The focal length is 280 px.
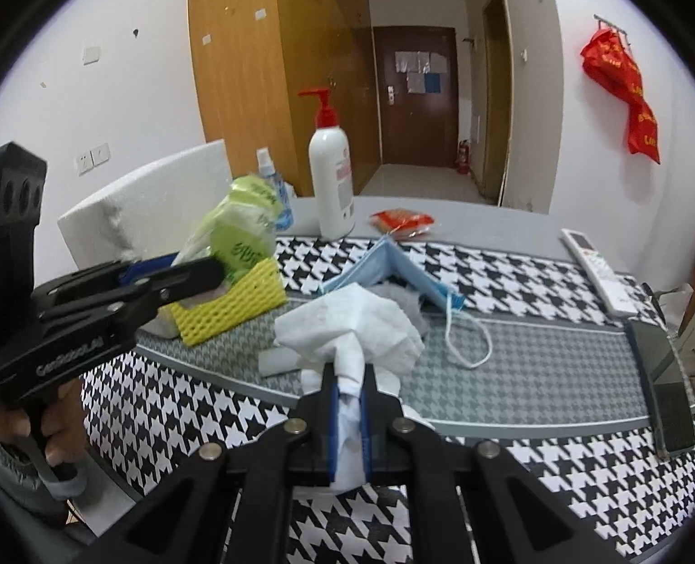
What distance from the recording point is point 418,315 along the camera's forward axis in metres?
0.221

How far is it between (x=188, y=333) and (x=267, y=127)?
4.521 feet

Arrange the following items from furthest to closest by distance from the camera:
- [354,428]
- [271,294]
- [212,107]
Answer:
[212,107] > [271,294] > [354,428]

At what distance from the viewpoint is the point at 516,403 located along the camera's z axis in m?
0.161

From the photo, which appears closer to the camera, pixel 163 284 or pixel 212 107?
pixel 163 284

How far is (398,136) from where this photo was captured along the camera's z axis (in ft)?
10.939

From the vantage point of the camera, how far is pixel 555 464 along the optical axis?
0.378 ft

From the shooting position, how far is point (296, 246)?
36.6 centimetres

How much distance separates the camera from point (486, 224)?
1.256 feet

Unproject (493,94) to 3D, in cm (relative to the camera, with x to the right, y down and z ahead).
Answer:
(130.8, -173.5, 183.6)

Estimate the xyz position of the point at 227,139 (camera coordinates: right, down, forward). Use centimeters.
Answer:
(-68.4, -83.1, 135.0)

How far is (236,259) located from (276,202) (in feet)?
0.132

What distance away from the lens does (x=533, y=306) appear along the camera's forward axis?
23.7 cm

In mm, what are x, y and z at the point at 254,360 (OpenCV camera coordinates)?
(-79, 65, 219)

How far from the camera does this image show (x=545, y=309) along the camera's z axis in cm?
23.2

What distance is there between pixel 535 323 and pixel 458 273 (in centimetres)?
10.2

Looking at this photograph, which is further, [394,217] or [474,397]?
[394,217]

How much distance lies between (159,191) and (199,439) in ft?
0.697

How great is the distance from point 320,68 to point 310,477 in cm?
198.4

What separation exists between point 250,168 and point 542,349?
161.1 cm

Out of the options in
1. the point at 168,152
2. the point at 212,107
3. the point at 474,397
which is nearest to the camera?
the point at 474,397

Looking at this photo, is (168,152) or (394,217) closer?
(394,217)

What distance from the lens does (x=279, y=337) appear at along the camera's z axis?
13.1cm
